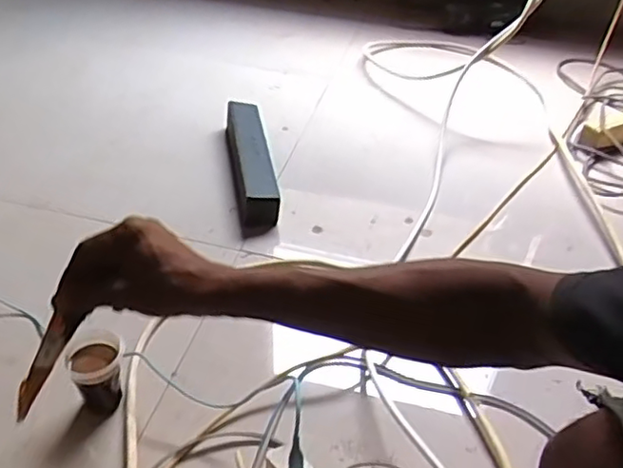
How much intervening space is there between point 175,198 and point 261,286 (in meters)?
0.661

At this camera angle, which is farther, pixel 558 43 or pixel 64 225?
pixel 558 43

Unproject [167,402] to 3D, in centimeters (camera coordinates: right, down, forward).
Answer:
(-16.9, 19.9, 75.1)

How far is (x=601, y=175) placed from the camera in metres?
1.191

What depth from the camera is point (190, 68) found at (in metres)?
1.418

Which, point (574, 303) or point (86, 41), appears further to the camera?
point (86, 41)

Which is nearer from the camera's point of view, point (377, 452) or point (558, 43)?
point (377, 452)

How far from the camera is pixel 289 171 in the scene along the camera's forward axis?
3.838 ft

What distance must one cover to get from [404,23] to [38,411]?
1327 millimetres

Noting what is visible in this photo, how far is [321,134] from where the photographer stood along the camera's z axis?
1196mm

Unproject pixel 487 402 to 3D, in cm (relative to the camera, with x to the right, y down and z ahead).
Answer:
(21.6, 20.7, 77.8)

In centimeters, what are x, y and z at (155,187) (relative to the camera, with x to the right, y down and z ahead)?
(-27.7, -8.2, 112.8)

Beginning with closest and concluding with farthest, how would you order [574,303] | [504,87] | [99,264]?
[574,303] → [99,264] → [504,87]

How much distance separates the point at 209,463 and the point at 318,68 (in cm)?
102.4

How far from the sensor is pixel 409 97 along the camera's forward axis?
1.355 meters

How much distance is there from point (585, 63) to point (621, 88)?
0.158 metres

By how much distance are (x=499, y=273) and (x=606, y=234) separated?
0.674m

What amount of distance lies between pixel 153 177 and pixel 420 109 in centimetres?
57.9

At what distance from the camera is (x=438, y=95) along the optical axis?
50.81 inches

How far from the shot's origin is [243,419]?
745 millimetres

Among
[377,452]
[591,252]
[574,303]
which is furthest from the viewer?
[591,252]

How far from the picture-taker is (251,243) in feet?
3.246

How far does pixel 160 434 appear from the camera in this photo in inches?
28.75
